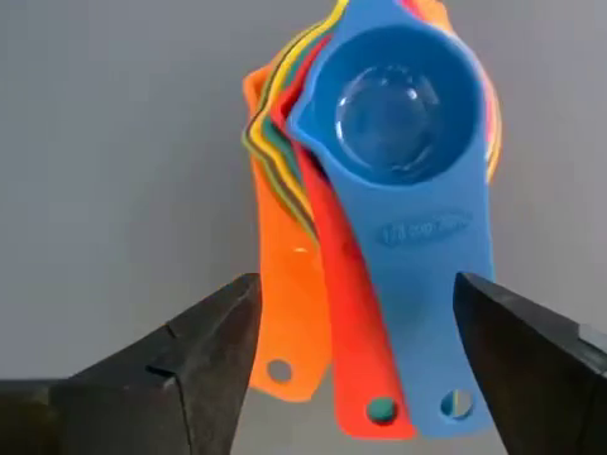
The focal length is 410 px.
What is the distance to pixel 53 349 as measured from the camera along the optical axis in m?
0.202

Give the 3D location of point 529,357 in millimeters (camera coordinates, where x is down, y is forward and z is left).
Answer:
(24, 72, -41)

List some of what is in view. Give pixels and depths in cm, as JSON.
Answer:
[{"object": "blue cup", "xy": [397, 120], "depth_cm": 12.6}]

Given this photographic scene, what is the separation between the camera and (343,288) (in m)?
0.123

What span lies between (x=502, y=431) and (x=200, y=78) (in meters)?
0.199

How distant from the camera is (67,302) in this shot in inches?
8.03

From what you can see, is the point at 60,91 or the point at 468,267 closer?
the point at 468,267

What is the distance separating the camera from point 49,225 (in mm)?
208

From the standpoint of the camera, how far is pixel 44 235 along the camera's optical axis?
20.8 centimetres

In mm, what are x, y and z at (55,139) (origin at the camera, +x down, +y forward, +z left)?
(-44, 213, 123)

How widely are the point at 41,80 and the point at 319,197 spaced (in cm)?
18.1

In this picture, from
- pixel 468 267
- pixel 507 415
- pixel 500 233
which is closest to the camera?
pixel 507 415

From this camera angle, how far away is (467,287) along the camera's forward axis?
0.096 meters

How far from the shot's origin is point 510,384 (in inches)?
3.08

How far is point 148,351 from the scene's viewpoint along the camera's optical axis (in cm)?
6.7

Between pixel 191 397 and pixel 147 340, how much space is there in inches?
0.51

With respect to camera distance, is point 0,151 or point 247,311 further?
point 0,151

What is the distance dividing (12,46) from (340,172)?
8.15 inches
